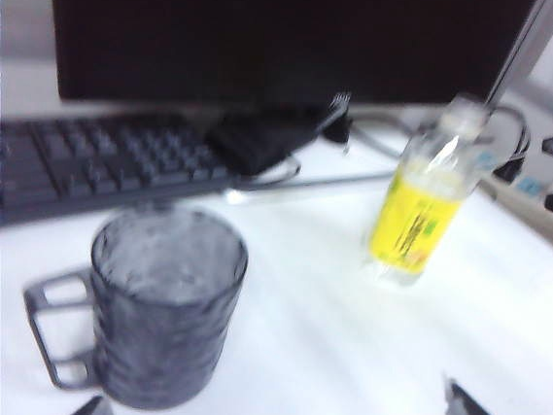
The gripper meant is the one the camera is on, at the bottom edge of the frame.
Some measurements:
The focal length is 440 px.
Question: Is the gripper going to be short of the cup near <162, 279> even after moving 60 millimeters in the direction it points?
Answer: Yes

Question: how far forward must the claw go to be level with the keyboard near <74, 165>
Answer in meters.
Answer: Approximately 0.274 meters.

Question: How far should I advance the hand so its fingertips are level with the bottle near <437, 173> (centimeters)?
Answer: I'd say 24.6 centimeters.

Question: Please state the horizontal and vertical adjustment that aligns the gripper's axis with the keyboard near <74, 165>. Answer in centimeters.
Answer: Go 19.3 centimeters to the left and 5.2 centimeters down.

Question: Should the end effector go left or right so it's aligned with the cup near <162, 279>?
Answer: Left.

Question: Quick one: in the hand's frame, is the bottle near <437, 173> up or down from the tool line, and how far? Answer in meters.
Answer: The TCP, moving up or down in the end effector's frame to center on the bottle near <437, 173>, needs to go 0.046 meters down.

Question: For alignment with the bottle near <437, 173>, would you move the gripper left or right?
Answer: Confirmed: right.

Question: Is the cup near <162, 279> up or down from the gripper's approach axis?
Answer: For pointing at the cup near <162, 279>, the required vertical shift in the end effector's frame is down.

